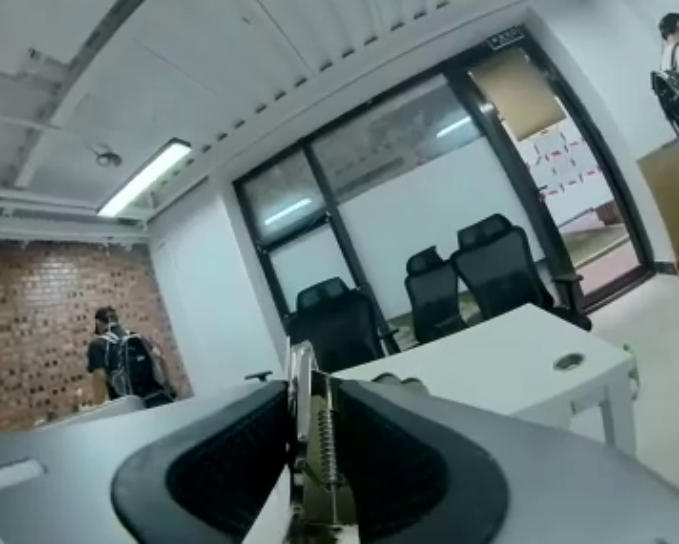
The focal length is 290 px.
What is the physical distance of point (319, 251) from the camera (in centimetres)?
270.5

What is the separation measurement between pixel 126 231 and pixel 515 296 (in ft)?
11.853

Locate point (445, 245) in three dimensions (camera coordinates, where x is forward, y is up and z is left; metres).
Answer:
(2.387, 0.217, -0.906)

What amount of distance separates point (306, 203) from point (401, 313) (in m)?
1.376

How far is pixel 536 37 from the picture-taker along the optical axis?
5.979ft

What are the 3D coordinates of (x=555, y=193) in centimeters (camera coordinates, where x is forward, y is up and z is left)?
(205.0, 60.1, -181.2)

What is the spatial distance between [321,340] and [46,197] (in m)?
2.668

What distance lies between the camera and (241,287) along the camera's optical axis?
2622 millimetres

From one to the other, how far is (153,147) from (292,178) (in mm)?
1382

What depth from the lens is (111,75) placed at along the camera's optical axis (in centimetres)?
124.8

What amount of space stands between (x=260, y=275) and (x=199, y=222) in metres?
0.884

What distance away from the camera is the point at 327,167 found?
8.693ft

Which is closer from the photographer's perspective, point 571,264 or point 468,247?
point 468,247

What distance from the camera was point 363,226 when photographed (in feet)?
8.474

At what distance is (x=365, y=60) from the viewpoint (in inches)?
80.71

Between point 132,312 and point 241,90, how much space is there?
243.6 centimetres

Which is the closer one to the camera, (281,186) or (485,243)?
(485,243)

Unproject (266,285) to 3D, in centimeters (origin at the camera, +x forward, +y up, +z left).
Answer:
(279.9, -14.1, 73.1)

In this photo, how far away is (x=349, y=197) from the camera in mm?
2602

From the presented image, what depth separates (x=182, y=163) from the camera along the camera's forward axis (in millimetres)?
2595

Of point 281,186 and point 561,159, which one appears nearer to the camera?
point 561,159
